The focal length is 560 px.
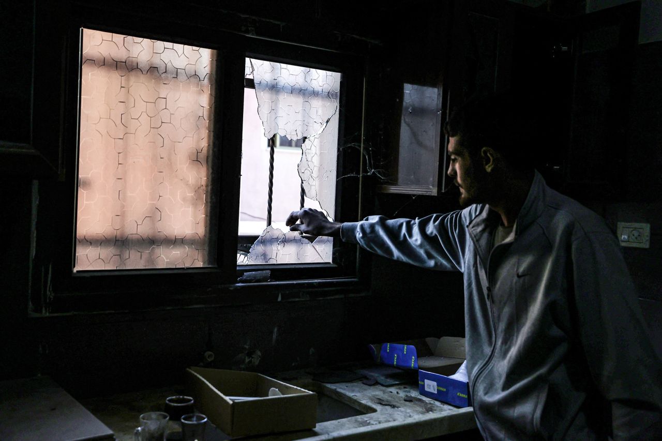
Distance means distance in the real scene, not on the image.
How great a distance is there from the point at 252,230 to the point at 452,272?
102cm

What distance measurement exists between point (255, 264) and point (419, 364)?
2.28 ft

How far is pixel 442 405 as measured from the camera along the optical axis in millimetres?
1752

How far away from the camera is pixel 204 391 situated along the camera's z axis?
5.08 feet

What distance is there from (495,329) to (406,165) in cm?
79

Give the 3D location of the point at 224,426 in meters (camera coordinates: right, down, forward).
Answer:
(-0.27, 0.53, 1.43)

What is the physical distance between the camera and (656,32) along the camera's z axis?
7.55 ft

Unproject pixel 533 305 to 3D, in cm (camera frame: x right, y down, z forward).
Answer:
(51, 22, 141)

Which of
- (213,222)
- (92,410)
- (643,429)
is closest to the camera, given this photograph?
(643,429)

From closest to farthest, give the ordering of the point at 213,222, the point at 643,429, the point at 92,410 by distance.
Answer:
the point at 643,429, the point at 92,410, the point at 213,222

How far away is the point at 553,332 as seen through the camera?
1.38 m

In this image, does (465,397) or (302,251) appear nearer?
(465,397)

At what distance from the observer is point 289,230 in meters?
2.10

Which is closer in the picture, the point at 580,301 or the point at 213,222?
the point at 580,301

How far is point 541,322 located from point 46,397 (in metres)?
1.25

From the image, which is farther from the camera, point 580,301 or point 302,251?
point 302,251

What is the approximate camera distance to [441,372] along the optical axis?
6.40ft

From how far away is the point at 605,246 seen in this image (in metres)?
1.33

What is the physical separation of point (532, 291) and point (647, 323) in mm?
1240

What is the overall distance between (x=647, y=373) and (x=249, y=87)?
1.47 metres

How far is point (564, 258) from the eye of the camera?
138cm

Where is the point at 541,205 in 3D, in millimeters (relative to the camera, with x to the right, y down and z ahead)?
(545, -39, 1451)

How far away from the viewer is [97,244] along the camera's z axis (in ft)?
5.68
